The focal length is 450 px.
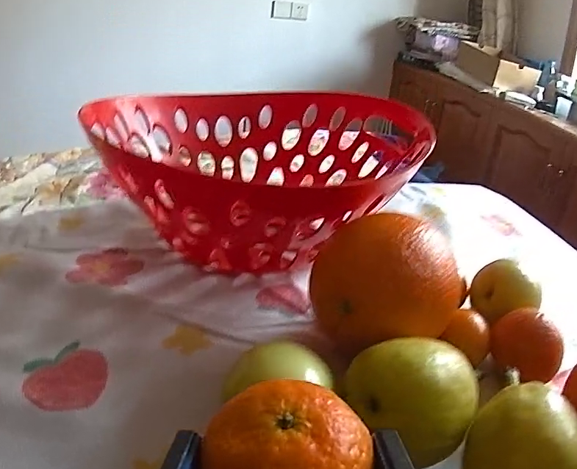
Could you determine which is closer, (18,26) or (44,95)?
(18,26)

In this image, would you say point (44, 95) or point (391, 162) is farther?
point (44, 95)

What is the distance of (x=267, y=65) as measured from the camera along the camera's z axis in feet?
6.762

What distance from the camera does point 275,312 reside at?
10.67 inches

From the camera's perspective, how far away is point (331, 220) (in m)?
0.248

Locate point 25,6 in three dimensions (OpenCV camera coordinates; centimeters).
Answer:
(-110.5, -105.5, 153.6)

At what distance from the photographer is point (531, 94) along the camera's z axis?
5.334 feet

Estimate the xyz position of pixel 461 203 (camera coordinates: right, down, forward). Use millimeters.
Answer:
(184, -38, 463)

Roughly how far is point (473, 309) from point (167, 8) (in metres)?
1.955

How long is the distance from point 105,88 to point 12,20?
0.572 metres

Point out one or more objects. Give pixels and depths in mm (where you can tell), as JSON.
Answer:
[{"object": "red basket", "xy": [257, 170]}, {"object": "tangerine", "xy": [288, 464], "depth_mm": 87}]

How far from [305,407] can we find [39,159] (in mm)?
1329

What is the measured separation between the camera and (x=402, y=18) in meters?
2.101

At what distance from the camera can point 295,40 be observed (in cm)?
203.4

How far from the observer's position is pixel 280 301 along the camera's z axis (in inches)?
11.02

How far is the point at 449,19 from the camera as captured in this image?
2.176 metres

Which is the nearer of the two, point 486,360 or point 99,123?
point 486,360

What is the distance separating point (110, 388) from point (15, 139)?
6.766 ft
